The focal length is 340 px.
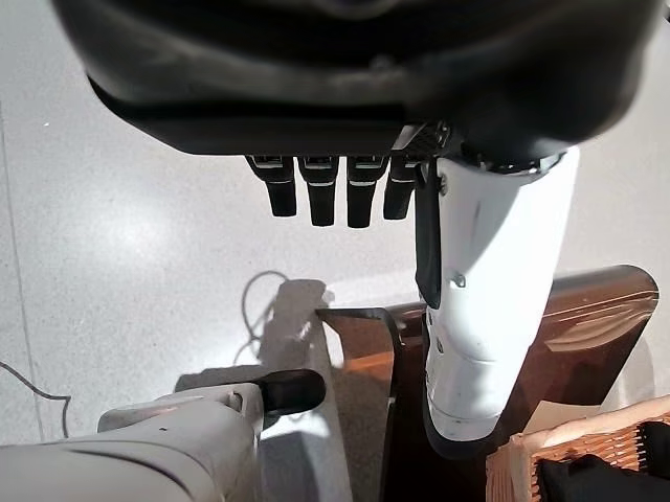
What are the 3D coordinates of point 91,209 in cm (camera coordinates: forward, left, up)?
(59.8, 44.5, 6.5)

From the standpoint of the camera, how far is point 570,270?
75.5cm

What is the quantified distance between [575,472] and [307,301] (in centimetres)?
43.6

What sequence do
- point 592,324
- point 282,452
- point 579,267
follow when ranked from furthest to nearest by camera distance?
point 579,267 → point 282,452 → point 592,324

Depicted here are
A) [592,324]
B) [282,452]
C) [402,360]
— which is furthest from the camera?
[282,452]

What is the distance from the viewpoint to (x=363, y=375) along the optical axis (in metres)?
0.588

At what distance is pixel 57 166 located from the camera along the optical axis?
2.012 feet

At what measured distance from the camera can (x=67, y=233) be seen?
0.577 m

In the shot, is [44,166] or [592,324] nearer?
[592,324]

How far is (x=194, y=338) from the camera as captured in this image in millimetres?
558

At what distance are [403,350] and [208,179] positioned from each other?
55.6 cm

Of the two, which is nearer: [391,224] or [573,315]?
[573,315]

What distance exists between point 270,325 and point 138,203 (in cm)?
32.8

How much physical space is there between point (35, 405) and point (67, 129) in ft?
1.583

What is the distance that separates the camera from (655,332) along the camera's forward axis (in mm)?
766

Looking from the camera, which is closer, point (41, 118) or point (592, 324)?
point (592, 324)

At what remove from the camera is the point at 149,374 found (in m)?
0.528

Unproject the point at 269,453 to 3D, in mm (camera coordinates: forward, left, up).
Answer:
(526, 117, -319)

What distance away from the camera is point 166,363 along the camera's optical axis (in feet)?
1.764

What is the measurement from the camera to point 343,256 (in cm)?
66.1

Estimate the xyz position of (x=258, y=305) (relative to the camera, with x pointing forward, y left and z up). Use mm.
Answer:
(595, 152, -104)

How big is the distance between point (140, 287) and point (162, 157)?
256mm

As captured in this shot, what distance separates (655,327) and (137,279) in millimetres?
1078
